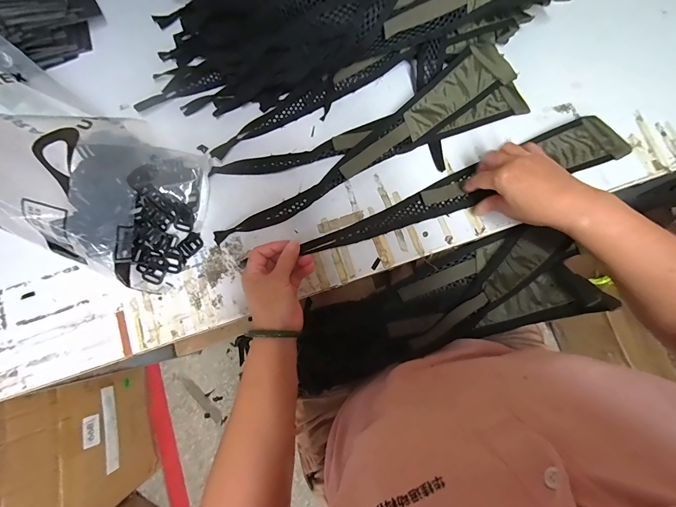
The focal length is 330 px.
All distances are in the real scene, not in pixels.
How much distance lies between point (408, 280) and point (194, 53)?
1.554ft

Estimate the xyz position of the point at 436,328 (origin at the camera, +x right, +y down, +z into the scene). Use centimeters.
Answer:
(13.3, 10.2, 45.4)

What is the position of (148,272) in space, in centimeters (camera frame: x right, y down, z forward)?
(-26.0, 2.6, 45.8)

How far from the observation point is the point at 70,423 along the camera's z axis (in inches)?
30.71

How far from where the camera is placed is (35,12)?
45.3 cm

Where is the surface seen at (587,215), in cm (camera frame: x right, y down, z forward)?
(25.5, -3.9, 34.2)

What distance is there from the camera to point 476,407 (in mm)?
272

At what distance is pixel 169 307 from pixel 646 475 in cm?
48.8

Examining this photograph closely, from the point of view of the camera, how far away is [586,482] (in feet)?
0.59

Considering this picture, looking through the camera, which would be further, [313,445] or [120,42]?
[120,42]

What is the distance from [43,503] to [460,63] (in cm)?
112.6

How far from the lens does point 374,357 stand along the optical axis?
0.47m

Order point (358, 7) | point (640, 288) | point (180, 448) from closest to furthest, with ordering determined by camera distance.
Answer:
point (640, 288) → point (358, 7) → point (180, 448)

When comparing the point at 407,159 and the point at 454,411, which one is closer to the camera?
the point at 454,411

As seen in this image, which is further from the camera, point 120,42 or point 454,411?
point 120,42

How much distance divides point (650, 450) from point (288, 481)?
28.9cm

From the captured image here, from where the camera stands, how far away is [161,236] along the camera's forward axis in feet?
1.54

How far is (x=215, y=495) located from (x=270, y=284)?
205 millimetres

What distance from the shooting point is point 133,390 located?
3.265ft

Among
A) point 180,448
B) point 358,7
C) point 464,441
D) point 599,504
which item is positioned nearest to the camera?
point 599,504

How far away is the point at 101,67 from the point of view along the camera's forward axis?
53.6 centimetres

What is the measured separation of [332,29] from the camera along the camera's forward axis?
17.61 inches

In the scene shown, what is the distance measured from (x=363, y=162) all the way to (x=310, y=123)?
0.11m
